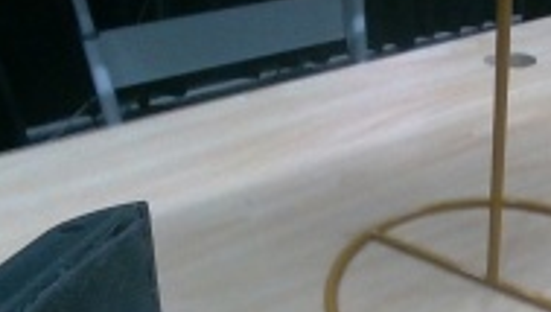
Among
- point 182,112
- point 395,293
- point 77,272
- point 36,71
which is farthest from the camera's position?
point 36,71

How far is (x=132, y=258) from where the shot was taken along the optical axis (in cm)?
8.8

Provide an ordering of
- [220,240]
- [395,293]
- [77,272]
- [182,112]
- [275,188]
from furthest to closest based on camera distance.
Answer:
1. [182,112]
2. [275,188]
3. [220,240]
4. [395,293]
5. [77,272]

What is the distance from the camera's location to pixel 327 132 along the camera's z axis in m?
0.472

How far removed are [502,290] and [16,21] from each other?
5.663ft

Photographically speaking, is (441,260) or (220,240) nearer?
(441,260)

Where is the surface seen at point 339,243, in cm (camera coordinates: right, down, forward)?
(3.5, 4.7, 33.6)

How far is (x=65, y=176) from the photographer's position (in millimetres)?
456

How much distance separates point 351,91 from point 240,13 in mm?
1356

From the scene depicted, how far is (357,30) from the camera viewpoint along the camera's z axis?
1926 mm

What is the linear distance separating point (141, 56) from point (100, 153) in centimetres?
133.7

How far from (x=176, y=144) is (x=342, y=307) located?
235mm

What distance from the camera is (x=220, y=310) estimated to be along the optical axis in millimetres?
299

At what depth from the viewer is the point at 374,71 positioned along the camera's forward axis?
0.580 meters

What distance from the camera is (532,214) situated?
333 millimetres

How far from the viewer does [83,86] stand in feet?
6.276

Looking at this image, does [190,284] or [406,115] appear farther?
[406,115]

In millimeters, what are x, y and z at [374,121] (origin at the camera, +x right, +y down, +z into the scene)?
(76, -27, 480)

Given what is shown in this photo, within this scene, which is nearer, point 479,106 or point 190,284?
point 190,284

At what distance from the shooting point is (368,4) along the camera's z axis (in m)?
2.451

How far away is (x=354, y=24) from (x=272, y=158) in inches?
60.98

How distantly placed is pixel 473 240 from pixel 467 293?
0.046 meters

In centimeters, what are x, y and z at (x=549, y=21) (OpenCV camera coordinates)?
(30.5, -15.2, 67.5)
